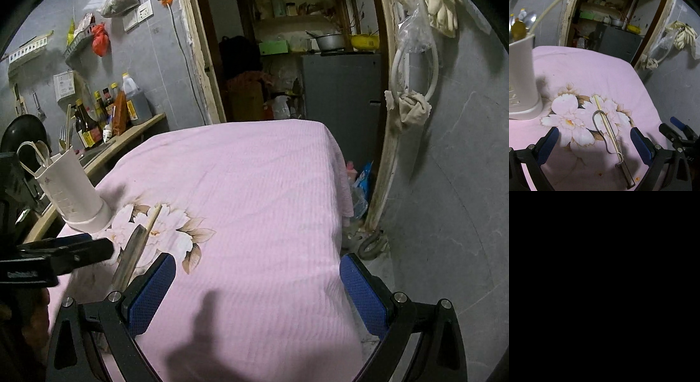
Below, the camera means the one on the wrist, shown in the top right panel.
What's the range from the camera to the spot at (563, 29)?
18.1 inches
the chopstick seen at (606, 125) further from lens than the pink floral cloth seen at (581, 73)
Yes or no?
no
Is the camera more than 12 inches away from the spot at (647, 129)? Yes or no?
no
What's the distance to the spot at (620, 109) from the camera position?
7.9 inches
